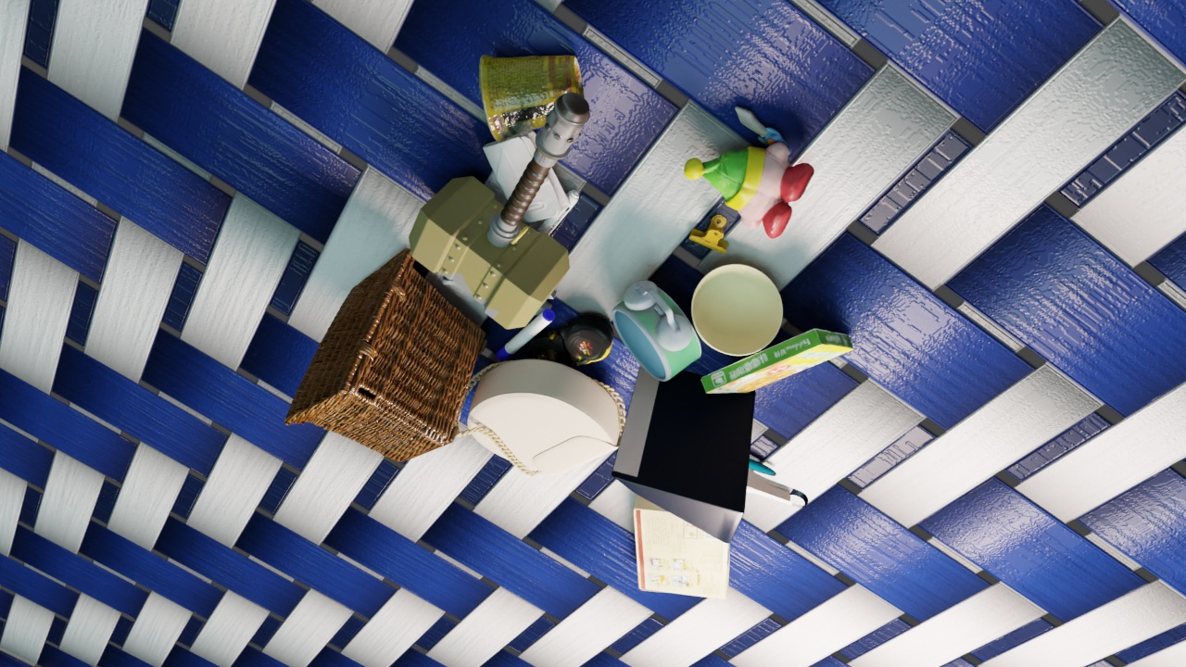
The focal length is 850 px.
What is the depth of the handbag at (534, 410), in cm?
126.3
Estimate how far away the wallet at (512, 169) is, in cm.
107.9
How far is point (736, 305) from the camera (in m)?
1.08
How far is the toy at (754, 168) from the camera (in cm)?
99.4
